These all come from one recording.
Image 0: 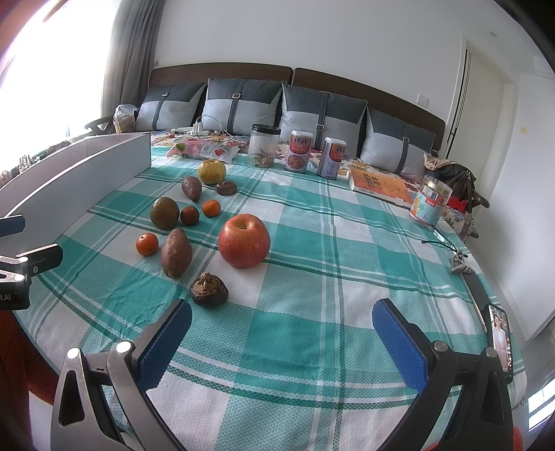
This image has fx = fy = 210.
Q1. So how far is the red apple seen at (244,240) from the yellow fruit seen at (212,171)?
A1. 0.254 m

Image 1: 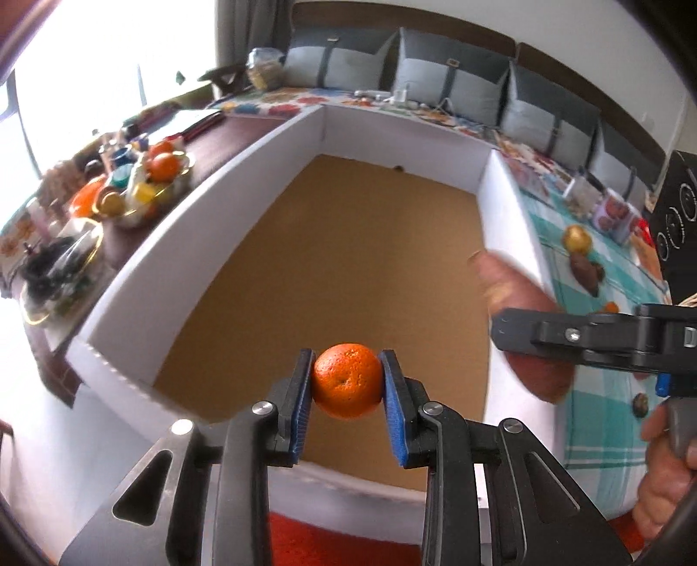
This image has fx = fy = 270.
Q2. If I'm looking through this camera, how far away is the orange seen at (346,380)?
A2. 0.100 m

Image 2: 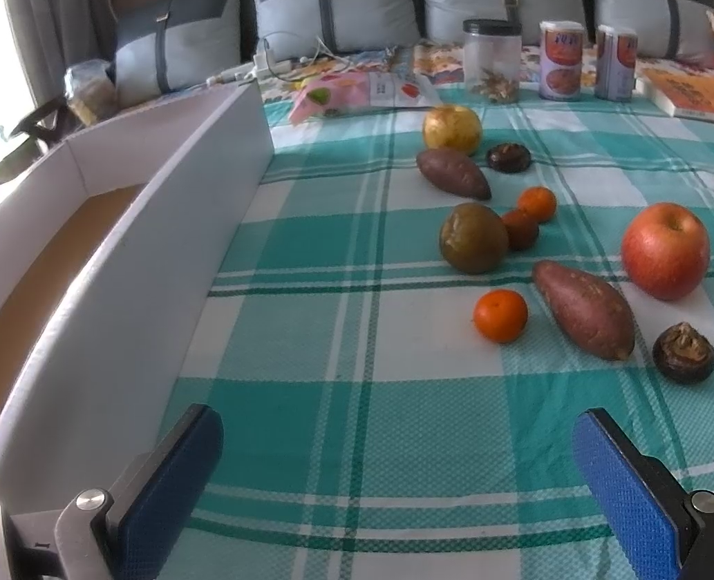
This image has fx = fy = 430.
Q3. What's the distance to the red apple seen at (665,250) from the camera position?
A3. 0.218 m

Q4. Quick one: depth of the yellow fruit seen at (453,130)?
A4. 0.395 m

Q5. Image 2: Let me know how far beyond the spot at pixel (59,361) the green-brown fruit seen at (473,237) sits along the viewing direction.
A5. 0.113 m

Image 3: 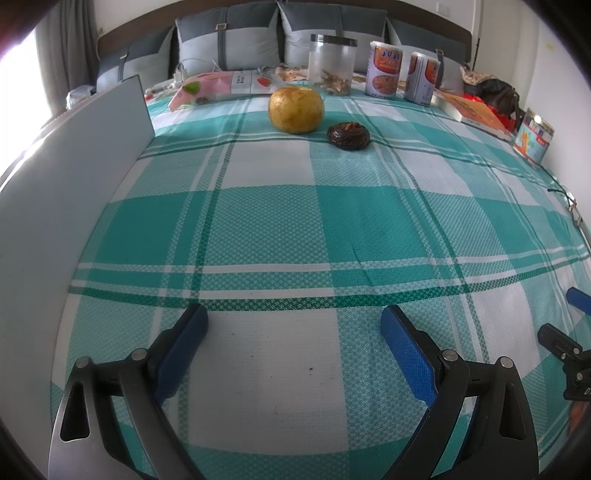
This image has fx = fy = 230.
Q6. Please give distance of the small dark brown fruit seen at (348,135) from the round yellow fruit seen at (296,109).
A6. 0.059 m

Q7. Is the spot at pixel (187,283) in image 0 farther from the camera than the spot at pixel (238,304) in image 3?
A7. yes

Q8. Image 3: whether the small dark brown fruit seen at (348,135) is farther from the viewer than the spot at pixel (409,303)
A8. yes

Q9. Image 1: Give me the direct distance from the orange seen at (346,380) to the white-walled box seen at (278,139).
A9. 0.293 m

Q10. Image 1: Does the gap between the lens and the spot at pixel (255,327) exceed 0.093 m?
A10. yes

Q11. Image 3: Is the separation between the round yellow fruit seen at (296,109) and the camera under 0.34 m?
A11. yes

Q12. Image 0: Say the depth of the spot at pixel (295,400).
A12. 0.146 m

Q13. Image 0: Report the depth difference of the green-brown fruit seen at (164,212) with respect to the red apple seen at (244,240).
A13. 0.039 m

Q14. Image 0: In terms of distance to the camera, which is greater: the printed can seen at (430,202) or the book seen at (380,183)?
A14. the book

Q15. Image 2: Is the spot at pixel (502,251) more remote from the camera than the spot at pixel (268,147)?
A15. no

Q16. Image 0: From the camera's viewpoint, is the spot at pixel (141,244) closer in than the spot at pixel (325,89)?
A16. yes

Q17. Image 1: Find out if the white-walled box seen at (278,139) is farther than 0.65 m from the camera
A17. no

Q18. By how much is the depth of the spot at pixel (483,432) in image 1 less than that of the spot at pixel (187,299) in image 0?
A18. 0.144 m

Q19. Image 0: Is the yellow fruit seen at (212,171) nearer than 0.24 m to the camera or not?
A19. no

